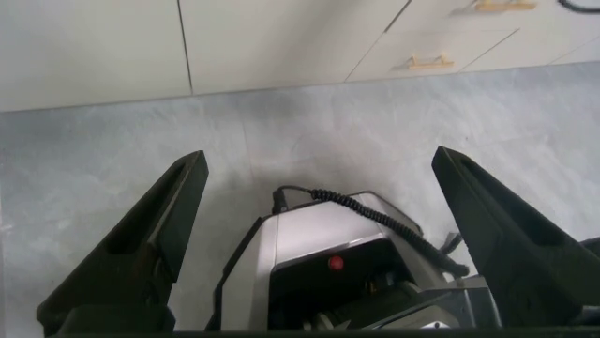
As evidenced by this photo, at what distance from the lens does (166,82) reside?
2.037ft

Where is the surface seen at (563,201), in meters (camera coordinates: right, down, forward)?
(0.964, 0.102, 1.094)

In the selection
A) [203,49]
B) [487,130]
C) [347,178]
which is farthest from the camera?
[487,130]

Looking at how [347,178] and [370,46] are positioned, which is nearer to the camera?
[370,46]

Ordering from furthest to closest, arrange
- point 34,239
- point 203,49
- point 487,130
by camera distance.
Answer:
point 487,130 > point 34,239 > point 203,49

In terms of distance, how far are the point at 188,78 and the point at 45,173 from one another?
404mm

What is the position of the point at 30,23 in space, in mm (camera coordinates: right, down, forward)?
(-359, -199, 400)

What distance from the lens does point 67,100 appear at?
1.958ft

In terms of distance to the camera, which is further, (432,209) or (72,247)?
(432,209)

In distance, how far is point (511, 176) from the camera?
1061 mm

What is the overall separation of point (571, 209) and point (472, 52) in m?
0.748

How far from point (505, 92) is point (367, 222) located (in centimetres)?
94.3

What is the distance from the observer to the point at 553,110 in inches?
47.03

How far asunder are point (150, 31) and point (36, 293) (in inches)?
23.64

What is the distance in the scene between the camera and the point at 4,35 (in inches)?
16.07

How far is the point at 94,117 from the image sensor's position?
0.732 meters

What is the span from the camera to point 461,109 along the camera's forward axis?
42.28 inches

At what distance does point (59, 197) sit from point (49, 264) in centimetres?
14.6

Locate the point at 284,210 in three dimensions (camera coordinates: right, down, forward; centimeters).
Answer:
(-2.9, 7.3, 59.5)

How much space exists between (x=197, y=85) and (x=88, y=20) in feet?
0.853

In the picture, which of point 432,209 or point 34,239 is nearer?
point 34,239

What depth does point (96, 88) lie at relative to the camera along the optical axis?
0.583 m

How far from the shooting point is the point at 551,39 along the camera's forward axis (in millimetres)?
866
